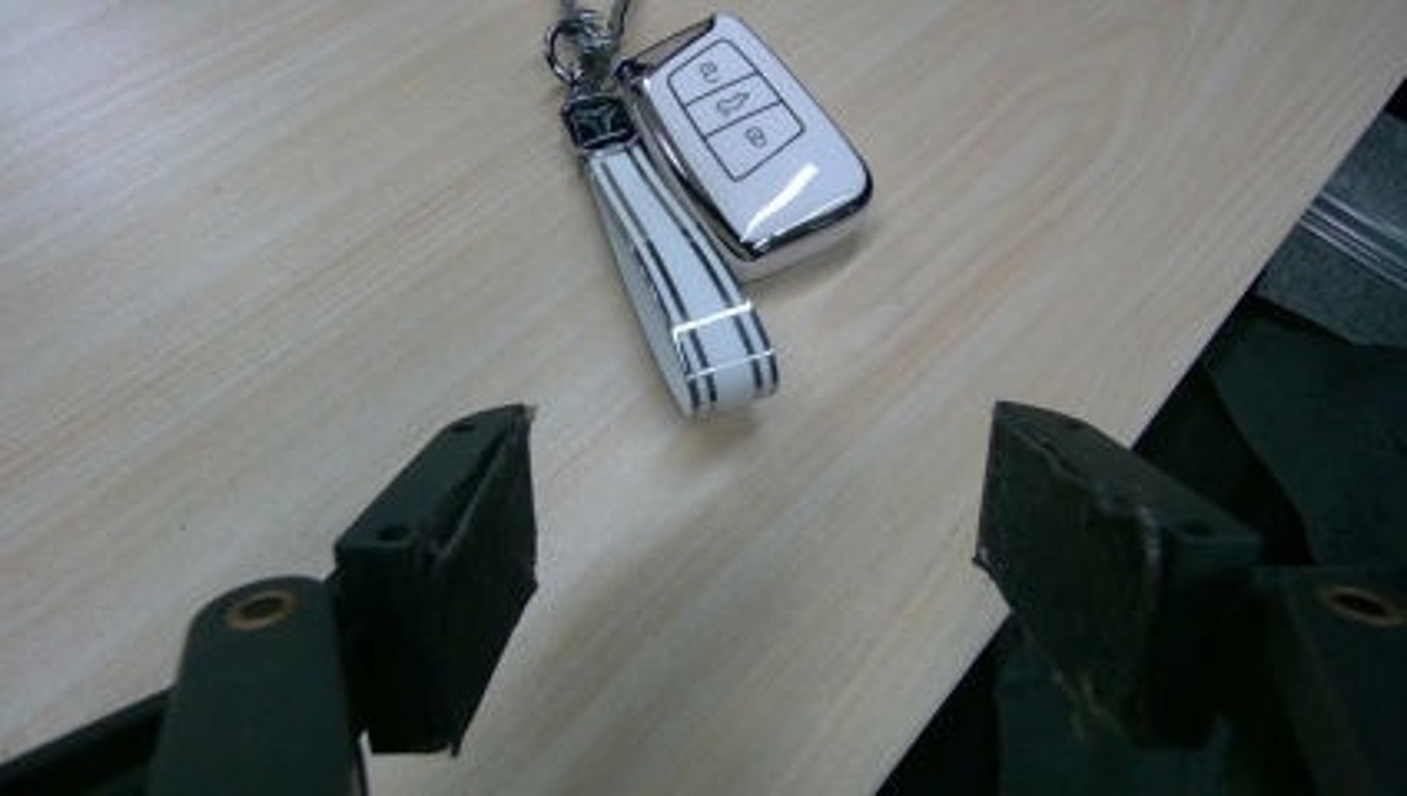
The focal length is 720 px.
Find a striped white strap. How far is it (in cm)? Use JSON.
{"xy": [701, 323], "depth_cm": 13.2}
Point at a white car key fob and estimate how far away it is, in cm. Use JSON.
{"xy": [758, 160], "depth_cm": 15.6}
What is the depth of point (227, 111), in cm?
17.0
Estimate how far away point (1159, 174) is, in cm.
18.9
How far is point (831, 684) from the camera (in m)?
0.13
